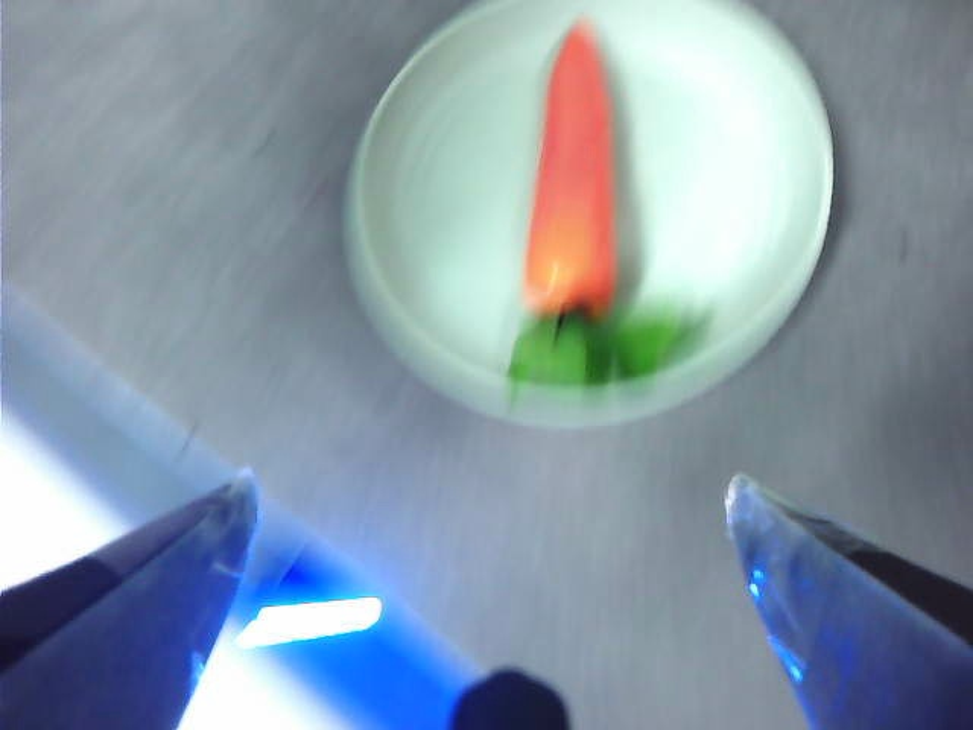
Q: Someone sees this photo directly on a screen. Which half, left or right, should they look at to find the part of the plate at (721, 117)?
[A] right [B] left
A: A
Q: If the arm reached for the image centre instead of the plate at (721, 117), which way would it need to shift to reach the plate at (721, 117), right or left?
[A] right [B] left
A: A
